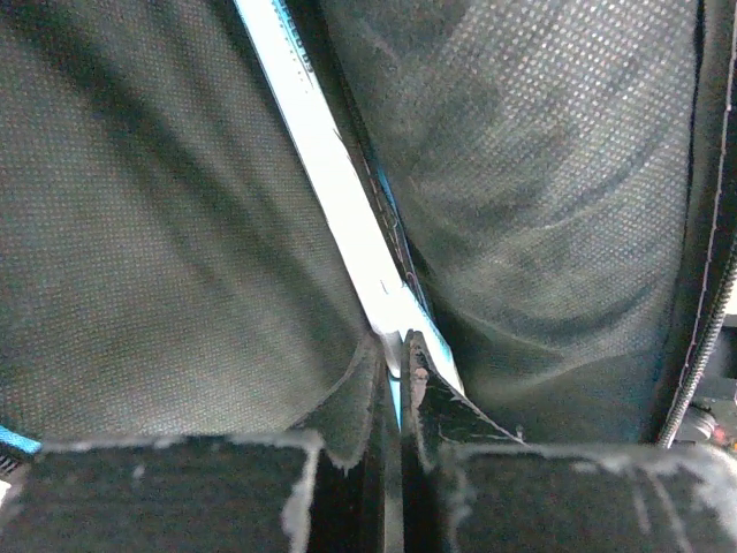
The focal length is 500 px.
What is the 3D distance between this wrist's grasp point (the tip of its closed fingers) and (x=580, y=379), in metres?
0.064

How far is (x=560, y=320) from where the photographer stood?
14.2cm

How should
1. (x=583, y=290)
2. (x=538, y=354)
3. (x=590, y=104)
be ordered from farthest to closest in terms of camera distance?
1. (x=538, y=354)
2. (x=583, y=290)
3. (x=590, y=104)

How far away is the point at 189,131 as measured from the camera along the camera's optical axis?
0.487 feet

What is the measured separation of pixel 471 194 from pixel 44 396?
12.3 cm

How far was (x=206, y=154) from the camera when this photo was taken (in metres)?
0.154

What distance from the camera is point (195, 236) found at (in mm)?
162

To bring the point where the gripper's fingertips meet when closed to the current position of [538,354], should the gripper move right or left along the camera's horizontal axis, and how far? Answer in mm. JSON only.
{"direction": "right", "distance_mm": 47}

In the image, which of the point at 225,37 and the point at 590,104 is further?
the point at 225,37

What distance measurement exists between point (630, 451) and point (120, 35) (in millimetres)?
145

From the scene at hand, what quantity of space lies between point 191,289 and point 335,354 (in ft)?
0.235

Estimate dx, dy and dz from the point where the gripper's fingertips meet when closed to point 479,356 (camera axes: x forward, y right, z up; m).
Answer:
(0.027, 0.032, -0.009)

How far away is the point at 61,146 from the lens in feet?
0.423

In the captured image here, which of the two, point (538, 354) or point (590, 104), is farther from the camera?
point (538, 354)

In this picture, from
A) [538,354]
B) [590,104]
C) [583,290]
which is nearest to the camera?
[590,104]

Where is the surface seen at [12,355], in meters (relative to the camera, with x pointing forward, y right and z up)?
(0.129, -0.088, -0.020)

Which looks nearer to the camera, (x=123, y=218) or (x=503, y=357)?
(x=123, y=218)

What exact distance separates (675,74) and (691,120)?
0.036 ft

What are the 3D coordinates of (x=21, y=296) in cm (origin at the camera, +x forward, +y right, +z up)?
(12.8, -8.6, -0.5)

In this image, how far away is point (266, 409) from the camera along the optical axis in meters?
0.194

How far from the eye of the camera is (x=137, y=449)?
35 millimetres

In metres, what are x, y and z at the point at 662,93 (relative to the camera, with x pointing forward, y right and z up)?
(0.095, 0.058, 0.036)

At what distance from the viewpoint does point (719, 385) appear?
0.313 meters

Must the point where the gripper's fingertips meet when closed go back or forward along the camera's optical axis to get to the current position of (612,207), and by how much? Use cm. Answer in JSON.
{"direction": "back", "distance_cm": 3.7}

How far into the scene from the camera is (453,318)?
170mm

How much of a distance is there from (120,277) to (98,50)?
59 millimetres

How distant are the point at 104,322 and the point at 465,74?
11.7 cm
